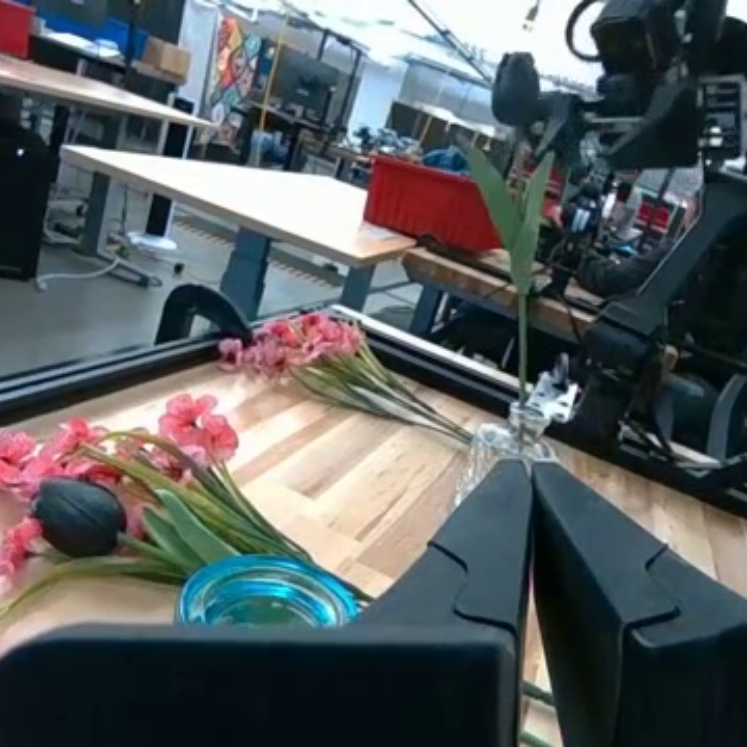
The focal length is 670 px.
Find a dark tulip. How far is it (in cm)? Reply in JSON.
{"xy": [79, 509], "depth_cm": 34.0}
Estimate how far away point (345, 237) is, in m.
1.732
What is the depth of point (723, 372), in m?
2.069
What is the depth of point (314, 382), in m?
0.666
